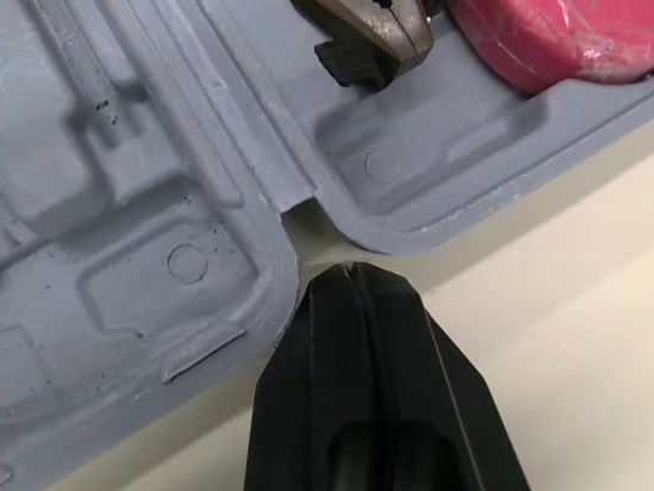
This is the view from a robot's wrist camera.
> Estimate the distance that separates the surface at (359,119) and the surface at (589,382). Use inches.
3.2 inches
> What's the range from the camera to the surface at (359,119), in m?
0.102 meters
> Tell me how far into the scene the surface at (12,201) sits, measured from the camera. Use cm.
8.0 centimeters
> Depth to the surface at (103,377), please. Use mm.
90 millimeters
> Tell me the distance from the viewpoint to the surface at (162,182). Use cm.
8.8 centimeters
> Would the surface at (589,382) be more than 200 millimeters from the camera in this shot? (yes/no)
No
